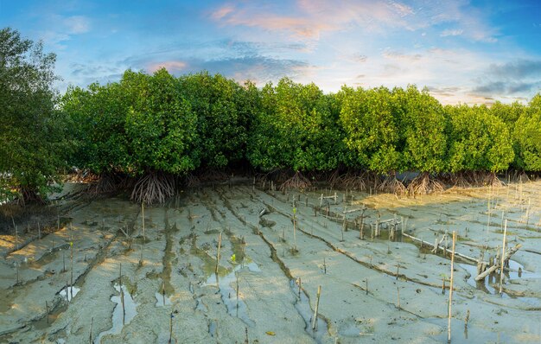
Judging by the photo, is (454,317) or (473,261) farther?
(473,261)

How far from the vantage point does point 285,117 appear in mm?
23062

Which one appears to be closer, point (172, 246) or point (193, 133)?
point (172, 246)

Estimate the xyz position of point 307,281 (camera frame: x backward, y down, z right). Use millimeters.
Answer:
(-10508, 2948, 990)

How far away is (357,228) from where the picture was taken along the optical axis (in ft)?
51.6

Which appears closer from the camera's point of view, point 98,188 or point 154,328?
point 154,328

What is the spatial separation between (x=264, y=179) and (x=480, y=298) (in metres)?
17.2

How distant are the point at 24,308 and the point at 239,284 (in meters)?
4.93

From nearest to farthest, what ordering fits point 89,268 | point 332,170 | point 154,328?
point 154,328 < point 89,268 < point 332,170

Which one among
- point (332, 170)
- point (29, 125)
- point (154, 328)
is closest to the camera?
point (154, 328)

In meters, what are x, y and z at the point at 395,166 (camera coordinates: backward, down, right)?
(-22.92, -0.33, 7.35)

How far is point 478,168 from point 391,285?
778 inches

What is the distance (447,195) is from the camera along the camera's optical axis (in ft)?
77.5

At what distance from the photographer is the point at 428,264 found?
11.7 m

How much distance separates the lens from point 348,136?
2359 cm

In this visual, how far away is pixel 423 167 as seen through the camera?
76.1 ft

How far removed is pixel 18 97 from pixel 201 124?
9.59 m

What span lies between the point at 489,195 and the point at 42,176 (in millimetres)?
22143

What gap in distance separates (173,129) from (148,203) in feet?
12.9

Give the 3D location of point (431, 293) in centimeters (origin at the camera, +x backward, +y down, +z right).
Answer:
(-976, 304, 404)

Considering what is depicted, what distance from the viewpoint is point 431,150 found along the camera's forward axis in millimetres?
23406

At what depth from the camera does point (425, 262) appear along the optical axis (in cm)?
1194

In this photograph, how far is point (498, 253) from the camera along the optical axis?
37.7ft
